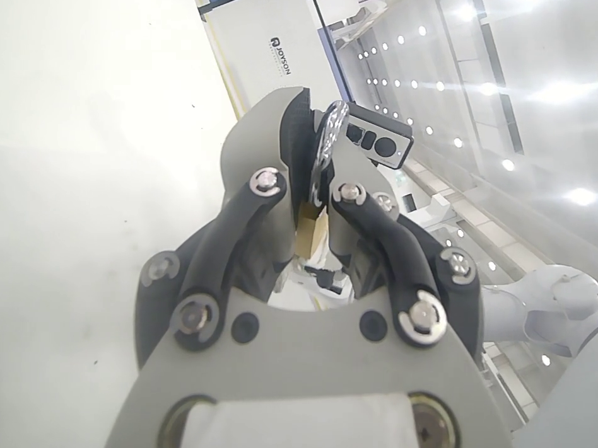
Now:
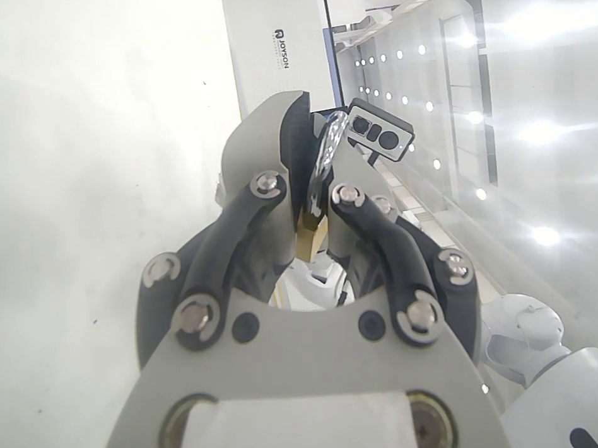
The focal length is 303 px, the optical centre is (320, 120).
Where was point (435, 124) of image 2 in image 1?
[449, 103]
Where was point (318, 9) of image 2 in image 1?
[309, 11]
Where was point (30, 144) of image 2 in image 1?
[2, 201]
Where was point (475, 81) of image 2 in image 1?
[481, 53]
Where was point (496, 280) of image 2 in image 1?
[538, 248]
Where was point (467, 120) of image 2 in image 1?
[481, 93]
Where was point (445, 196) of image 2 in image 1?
[472, 174]
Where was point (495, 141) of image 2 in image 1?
[513, 109]
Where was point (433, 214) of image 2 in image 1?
[462, 193]
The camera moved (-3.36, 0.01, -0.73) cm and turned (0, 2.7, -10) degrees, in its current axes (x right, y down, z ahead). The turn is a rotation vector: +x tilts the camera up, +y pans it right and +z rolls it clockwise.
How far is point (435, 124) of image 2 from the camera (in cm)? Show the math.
In image 1: (449, 103)
Lens distortion: small
Without the rotation = (449, 103) rotated by (0, -2.7, 10) degrees = (433, 124)
Parallax in x = 433 - 435 = -2 px, too small to triangulate
Estimated depth ≈ 614.3 cm
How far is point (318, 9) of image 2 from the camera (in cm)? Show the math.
In image 1: (309, 11)
Lens distortion: small
Without the rotation = (309, 11) rotated by (0, -2.7, 10) degrees = (314, 9)
Parallax in x = 314 - 318 = -4 px, too small to triangulate
Estimated depth ≈ 308.6 cm
